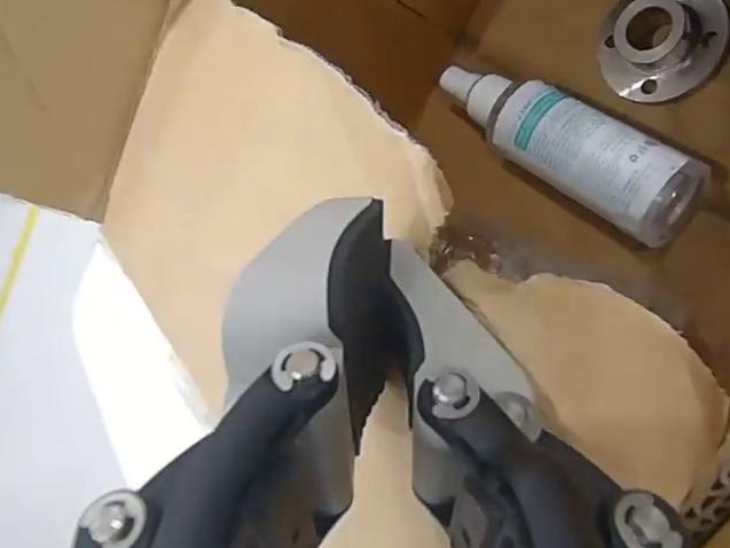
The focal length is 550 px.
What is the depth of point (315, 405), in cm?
8.4
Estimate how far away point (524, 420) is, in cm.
8.6
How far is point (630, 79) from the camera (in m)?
0.253
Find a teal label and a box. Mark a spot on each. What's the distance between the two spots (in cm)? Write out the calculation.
Teal label: pixel (549, 101), depth ≈ 25.0 cm
Box: pixel (30, 38), depth ≈ 21.2 cm
Difference across the image ≈ 21.6 cm
Depth difference = 25.0 − 21.2 = 3.8 cm
Total distance = √(difference across the image² + depth difference²) = √(21.6² + 3.8²) = 21.9 cm
